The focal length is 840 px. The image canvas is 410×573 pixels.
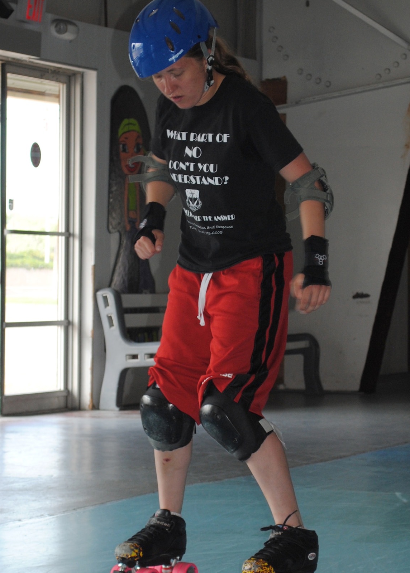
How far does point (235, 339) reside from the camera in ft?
7.12

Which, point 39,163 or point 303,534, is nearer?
point 303,534

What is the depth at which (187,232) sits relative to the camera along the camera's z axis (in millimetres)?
2414

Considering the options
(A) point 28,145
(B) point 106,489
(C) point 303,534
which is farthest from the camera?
(A) point 28,145

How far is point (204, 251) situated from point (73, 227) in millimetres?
4451

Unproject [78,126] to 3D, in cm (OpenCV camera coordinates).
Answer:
(-99, -126, 661)

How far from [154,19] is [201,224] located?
21.7 inches

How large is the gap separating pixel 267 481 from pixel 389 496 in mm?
1378

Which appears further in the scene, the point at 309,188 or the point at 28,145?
the point at 28,145

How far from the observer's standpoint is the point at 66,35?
623 cm

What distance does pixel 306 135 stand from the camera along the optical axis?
7636mm

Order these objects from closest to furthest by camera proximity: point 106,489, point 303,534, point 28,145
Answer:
1. point 303,534
2. point 106,489
3. point 28,145

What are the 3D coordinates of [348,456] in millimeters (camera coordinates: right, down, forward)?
(744, 882, 4314)

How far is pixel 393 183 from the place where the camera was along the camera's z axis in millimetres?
7065

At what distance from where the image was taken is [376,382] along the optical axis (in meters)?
7.35

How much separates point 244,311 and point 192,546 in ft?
2.87

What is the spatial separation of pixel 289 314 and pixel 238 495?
454cm

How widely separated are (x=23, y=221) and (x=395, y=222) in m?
3.06

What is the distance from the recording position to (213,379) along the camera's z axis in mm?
2170

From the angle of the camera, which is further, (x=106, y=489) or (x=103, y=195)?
(x=103, y=195)

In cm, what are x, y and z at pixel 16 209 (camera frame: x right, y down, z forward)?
(-141, -57, 630)

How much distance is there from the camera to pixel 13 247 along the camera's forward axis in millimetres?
6283

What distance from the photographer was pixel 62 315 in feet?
21.9
